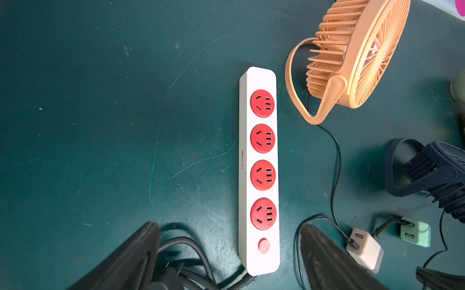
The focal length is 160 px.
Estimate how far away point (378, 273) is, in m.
0.285
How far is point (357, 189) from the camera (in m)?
0.289
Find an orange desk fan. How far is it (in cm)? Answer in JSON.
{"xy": [359, 34], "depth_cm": 16.7}
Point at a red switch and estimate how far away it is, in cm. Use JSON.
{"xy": [264, 244], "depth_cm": 19.3}
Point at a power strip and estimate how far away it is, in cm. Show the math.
Pixel: (259, 196)
Edge pixels: (238, 171), (277, 170)
Size in the image = √((277 - 238)² + (171 - 170)²) = 39 px
Actual size ≈ 5.0 cm
Depth = focal length · actual size / size in the image = 160 · 5.0 / 39 = 20.5 cm
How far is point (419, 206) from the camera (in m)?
0.335
